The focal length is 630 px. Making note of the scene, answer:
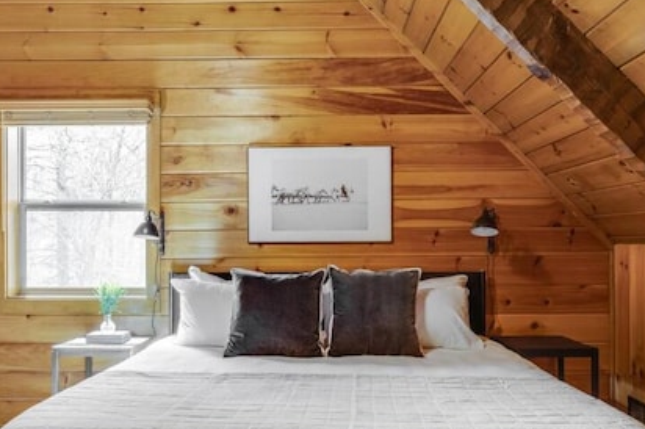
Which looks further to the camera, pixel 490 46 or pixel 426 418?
pixel 490 46

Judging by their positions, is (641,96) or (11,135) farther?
(11,135)

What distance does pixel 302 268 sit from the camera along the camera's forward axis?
11.9 ft

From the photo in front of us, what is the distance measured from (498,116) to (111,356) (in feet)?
7.96

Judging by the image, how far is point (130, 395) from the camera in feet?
6.75

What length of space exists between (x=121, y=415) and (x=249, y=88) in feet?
7.50

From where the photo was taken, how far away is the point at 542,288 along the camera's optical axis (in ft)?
12.0

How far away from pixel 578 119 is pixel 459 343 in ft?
3.75

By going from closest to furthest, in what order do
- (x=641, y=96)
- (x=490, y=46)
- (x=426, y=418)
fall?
1. (x=426, y=418)
2. (x=641, y=96)
3. (x=490, y=46)

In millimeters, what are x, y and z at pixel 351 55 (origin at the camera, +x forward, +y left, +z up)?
(3678, -164, 905)

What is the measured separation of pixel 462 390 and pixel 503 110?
65.9 inches

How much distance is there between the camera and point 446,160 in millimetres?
3657

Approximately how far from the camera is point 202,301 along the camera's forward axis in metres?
3.13

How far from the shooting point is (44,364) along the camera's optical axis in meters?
3.59

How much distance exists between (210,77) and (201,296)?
1.32 m

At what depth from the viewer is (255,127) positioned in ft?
12.0

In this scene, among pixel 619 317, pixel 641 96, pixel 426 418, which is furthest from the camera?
pixel 619 317

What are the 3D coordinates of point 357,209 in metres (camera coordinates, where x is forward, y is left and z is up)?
(3.64, -0.20, 0.03)

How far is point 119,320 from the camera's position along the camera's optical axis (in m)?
3.61

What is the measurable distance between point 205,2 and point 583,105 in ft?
7.60

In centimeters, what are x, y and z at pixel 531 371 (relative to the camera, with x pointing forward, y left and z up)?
(246, -81, -61)

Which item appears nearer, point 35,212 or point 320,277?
point 320,277

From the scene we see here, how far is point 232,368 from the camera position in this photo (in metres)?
2.51
